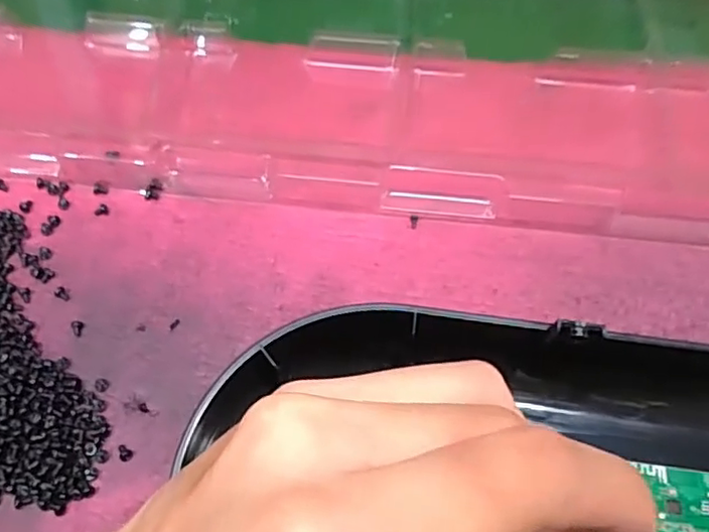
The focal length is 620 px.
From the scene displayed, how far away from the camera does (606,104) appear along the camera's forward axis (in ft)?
1.085

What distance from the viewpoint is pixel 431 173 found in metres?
0.303

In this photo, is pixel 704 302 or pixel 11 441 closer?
pixel 11 441

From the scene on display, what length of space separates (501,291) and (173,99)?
18.3 centimetres

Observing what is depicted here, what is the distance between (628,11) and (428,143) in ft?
0.462

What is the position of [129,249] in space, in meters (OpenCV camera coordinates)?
(-0.102, -0.007, 0.269)

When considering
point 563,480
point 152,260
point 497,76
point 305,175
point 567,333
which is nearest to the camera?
point 563,480

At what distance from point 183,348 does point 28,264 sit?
8.3 centimetres

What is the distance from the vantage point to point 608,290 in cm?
28.3

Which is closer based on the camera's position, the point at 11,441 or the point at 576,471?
the point at 576,471

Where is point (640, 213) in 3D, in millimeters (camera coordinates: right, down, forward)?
(123, -22, 300)

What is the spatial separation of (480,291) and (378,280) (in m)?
0.044

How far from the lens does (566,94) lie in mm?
334

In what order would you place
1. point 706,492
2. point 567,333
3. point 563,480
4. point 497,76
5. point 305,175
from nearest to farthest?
1. point 563,480
2. point 567,333
3. point 706,492
4. point 305,175
5. point 497,76

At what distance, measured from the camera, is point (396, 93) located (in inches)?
12.59

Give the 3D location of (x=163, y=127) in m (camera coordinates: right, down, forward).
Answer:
(-0.095, -0.068, 0.301)

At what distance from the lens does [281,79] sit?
12.65 inches

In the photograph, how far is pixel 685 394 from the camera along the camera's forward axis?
263 millimetres

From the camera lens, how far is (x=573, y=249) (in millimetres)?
290

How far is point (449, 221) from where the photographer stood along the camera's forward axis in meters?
0.293

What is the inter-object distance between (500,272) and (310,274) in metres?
0.082

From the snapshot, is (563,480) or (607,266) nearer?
(563,480)
